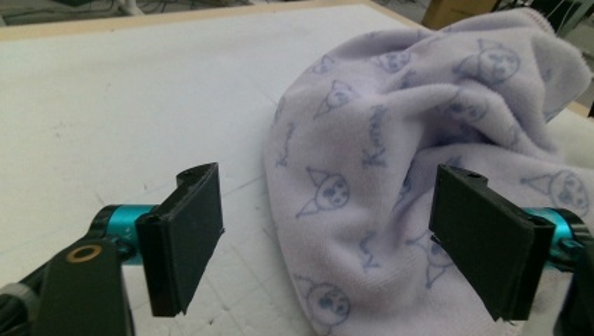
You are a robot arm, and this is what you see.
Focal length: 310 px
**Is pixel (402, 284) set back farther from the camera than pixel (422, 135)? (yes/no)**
No.

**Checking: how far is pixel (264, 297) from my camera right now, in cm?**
14.5 centimeters from the camera.

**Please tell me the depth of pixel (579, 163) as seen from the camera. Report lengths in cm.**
It's 28.8 centimeters away.

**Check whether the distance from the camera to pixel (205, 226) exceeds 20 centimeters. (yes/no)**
No.

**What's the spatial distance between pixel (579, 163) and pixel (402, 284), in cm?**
Approximately 28.3 centimeters.

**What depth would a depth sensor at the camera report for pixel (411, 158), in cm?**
I'd say 14.3 centimeters.

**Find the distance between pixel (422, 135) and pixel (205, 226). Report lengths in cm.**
~11.1 centimeters

